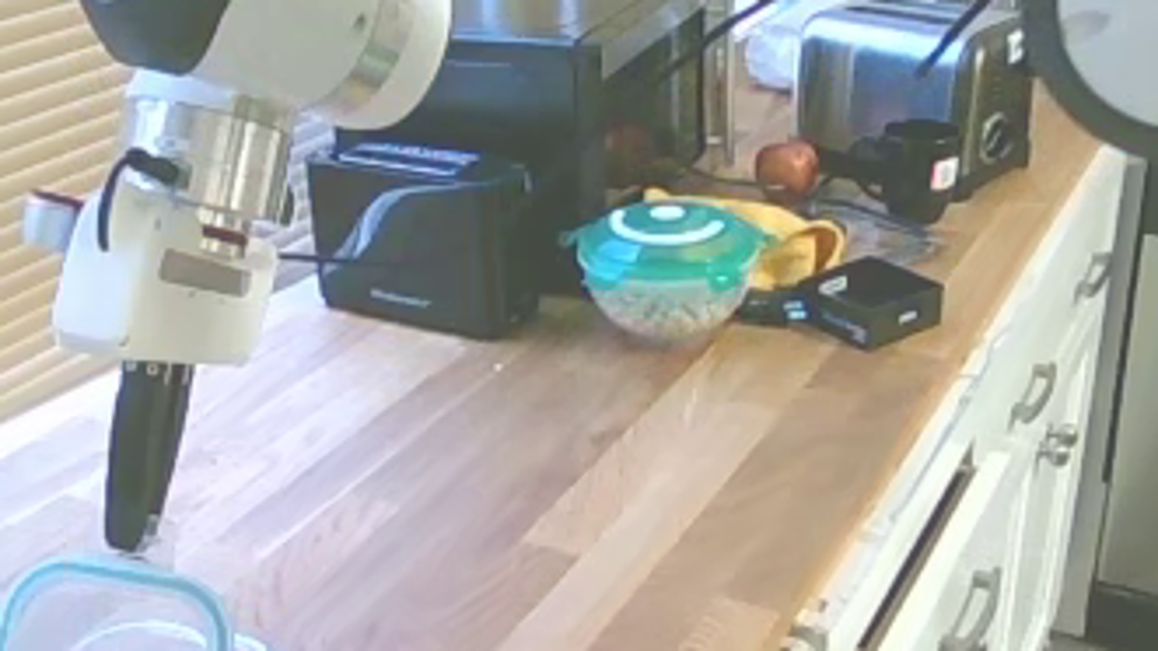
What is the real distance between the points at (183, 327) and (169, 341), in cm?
1.7
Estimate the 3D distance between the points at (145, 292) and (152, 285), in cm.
0.8
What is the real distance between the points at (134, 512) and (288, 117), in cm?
21.7
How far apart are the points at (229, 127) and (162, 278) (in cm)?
8.3
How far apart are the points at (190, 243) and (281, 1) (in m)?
0.152
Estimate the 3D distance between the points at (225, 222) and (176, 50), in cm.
14.3
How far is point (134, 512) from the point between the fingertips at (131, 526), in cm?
1.4
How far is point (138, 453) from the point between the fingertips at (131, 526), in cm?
4.3
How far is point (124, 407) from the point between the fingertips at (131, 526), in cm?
6.6
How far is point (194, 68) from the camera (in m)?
0.582
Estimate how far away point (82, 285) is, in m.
0.616
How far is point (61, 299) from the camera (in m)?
0.617
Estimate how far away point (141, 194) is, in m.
0.631
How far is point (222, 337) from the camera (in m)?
0.747
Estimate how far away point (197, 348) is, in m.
0.714
